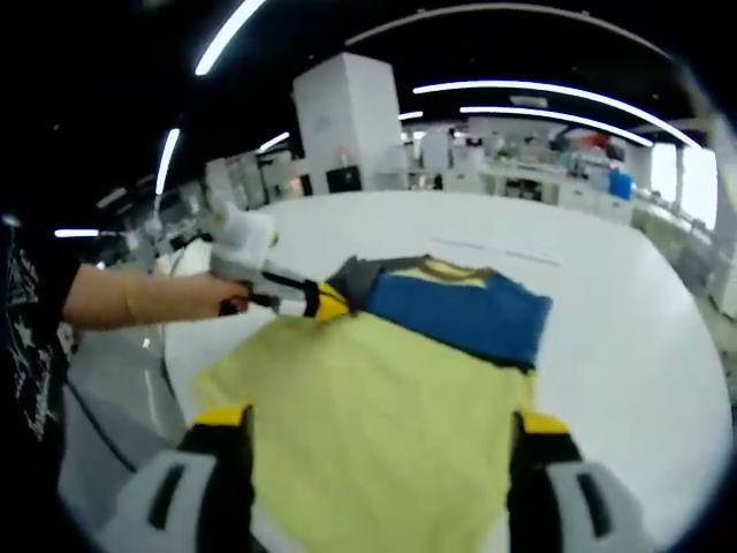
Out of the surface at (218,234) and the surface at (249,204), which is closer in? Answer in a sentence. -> Out of the surface at (218,234) and the surface at (249,204), closest to the camera is the surface at (218,234).
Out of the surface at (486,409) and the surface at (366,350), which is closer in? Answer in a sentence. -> Out of the surface at (486,409) and the surface at (366,350), closest to the camera is the surface at (486,409).
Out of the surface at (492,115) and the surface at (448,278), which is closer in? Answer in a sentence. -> Out of the surface at (492,115) and the surface at (448,278), closest to the camera is the surface at (448,278).
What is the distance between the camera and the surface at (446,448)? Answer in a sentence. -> The estimated depth of the surface at (446,448) from the camera is 0.166 meters.
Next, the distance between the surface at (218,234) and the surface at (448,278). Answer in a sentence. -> The surface at (448,278) lies at a distance from the surface at (218,234) of about 0.327 meters.
